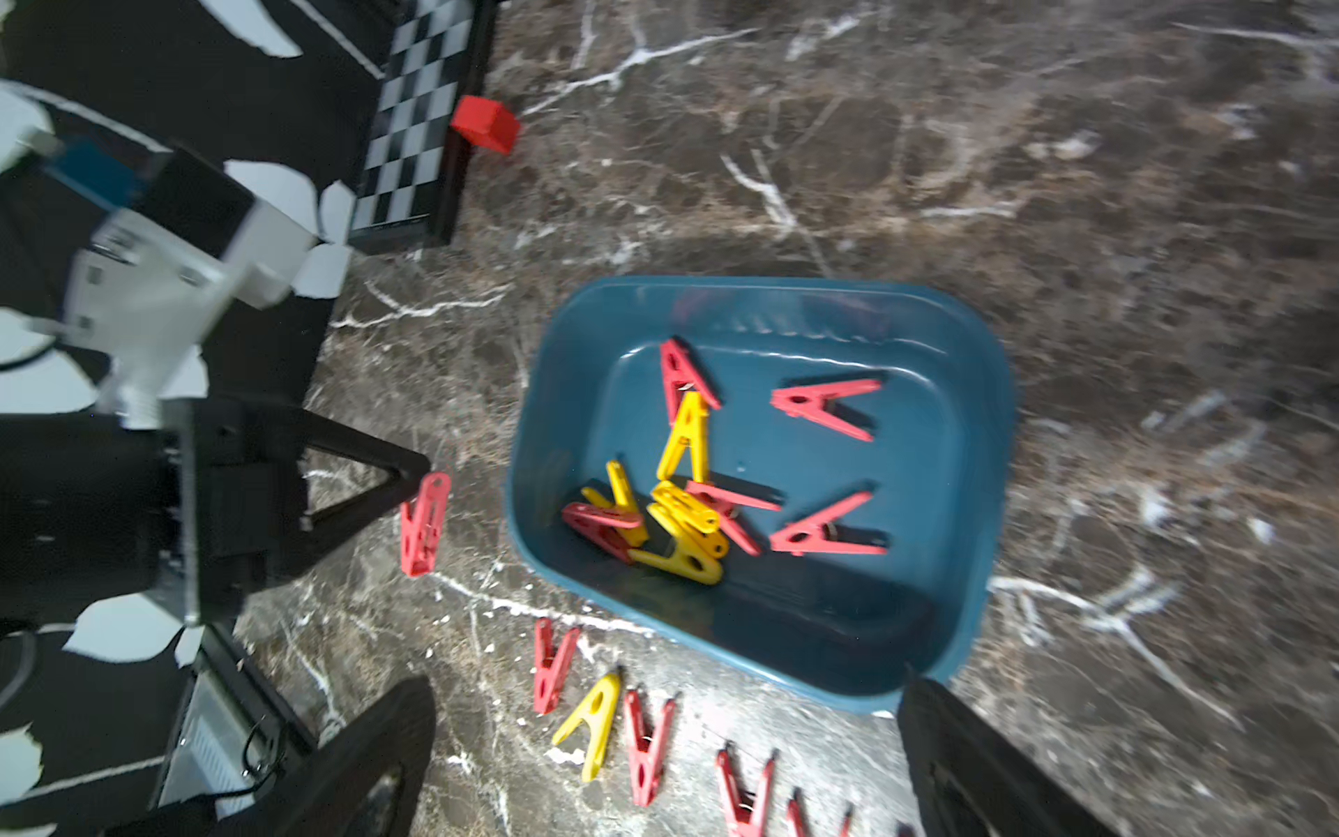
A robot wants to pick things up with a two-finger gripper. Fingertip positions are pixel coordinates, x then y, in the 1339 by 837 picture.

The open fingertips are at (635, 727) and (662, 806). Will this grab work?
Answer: No

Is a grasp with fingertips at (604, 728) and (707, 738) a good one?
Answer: No

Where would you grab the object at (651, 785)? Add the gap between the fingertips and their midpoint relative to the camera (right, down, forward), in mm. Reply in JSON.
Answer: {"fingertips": [[620, 753], [679, 780]], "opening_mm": 41, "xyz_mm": [-8, 188, 282]}

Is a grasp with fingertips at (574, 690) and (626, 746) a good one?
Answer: Yes

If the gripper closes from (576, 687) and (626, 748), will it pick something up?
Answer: Yes

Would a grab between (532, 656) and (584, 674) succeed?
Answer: Yes

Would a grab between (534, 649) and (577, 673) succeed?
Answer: Yes

